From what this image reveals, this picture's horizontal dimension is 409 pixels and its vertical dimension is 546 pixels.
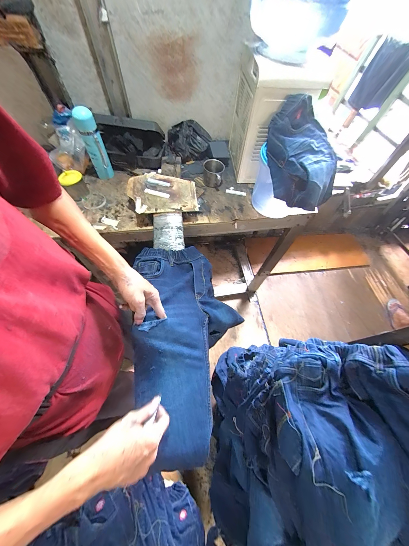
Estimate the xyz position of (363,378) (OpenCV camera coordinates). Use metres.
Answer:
(0.360, 0.239, 0.449)

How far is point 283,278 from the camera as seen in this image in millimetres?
1589

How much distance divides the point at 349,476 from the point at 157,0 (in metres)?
1.34

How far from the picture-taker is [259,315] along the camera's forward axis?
1466mm

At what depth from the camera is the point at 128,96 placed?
0.85 m

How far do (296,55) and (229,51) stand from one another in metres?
0.29

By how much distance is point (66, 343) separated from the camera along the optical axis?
271 mm

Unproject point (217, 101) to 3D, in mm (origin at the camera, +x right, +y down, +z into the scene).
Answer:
(58, -748, 864)

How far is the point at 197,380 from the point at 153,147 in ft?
2.71

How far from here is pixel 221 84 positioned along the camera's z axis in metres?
0.81

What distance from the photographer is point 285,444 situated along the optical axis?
41.3 centimetres

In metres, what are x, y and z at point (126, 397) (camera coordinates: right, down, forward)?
(-0.253, 0.405, 0.648)

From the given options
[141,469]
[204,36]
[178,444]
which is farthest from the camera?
[204,36]

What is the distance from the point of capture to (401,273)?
1.74 meters

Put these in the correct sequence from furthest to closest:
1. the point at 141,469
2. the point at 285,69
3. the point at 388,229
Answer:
the point at 388,229
the point at 285,69
the point at 141,469

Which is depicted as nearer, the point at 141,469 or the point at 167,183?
the point at 141,469

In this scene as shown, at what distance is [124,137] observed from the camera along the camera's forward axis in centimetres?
74.7

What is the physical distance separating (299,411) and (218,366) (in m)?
0.65

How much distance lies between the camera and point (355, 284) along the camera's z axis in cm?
165.9

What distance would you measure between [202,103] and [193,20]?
238 millimetres

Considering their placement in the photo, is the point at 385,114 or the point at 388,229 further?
the point at 388,229

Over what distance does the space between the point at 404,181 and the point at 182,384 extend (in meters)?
2.15

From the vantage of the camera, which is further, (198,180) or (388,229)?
(388,229)
